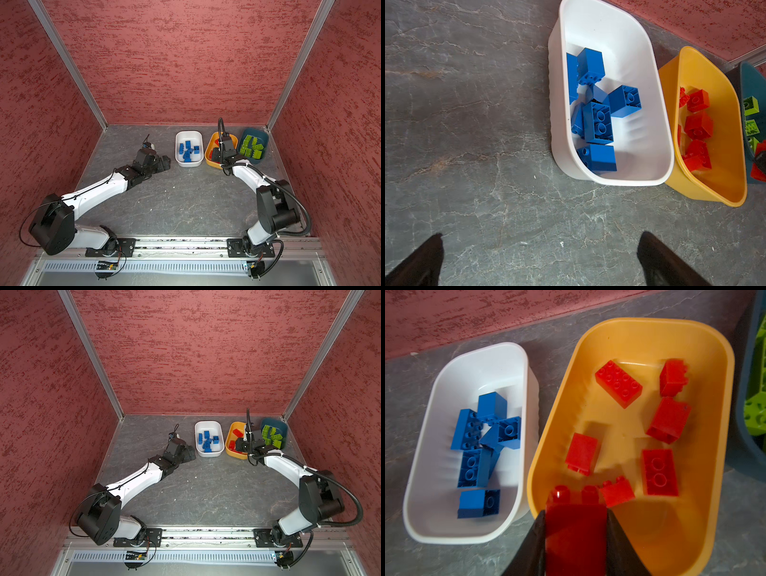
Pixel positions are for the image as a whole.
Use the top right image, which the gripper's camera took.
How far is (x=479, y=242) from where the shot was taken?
0.640 feet

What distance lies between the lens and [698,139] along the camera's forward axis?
43.6 cm

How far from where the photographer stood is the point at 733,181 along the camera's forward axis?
378 mm

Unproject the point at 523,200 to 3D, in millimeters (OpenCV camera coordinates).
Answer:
(-63, 63, 229)

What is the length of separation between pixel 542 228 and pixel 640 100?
9.06 inches

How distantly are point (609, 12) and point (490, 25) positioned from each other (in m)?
0.179

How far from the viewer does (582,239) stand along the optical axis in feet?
0.857

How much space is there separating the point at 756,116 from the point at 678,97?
383 millimetres

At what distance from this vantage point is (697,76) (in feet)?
1.462

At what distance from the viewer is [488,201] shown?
8.17 inches

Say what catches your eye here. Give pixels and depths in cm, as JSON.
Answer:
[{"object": "white tub", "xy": [612, 27], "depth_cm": 32.9}]

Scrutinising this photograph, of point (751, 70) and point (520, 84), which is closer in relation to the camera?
point (520, 84)

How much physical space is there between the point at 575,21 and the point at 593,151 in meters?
0.194

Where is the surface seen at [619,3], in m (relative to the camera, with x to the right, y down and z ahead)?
(0.095, -0.296, 0.457)

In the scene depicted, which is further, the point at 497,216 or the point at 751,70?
the point at 751,70

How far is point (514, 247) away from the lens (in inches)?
8.39

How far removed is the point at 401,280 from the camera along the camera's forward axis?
0.060 m
